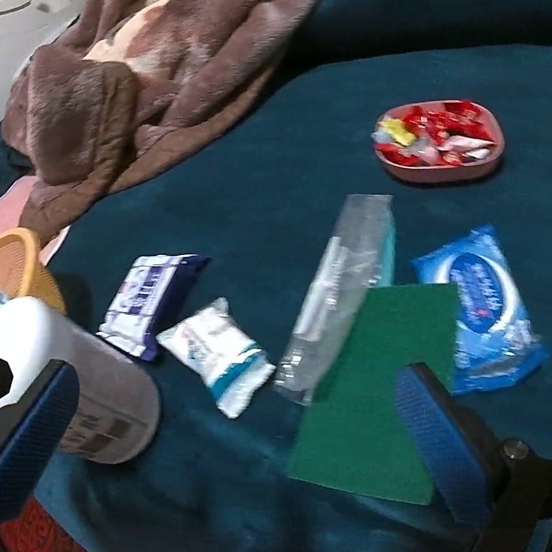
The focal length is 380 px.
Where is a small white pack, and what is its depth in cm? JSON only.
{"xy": [219, 352], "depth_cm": 28.8}
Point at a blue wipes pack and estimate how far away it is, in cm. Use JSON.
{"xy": [479, 309], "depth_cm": 21.4}
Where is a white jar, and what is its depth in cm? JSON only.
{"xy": [116, 391], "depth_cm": 26.6}
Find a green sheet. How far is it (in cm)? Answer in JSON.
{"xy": [380, 396], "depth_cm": 22.2}
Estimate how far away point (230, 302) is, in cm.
35.6
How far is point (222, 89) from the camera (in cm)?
57.4
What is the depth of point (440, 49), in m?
0.495
